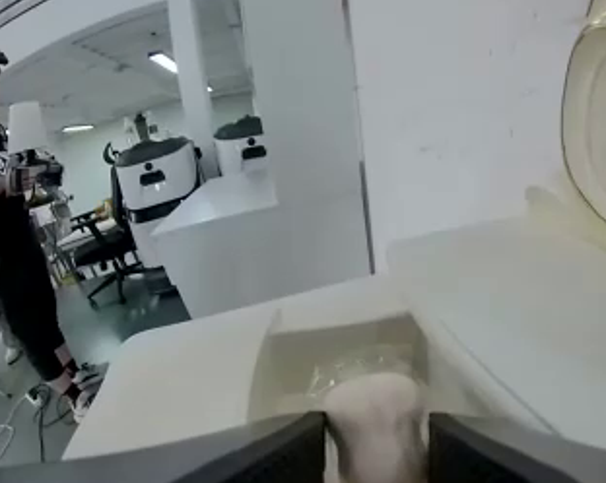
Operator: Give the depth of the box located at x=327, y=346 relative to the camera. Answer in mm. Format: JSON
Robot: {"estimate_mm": 171}
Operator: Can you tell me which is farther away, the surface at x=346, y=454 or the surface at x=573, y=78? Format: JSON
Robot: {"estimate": "surface at x=573, y=78"}
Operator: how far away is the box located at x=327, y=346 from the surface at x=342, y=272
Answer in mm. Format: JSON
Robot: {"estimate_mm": 779}
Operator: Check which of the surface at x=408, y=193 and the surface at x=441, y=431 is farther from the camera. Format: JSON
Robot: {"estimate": "surface at x=408, y=193"}
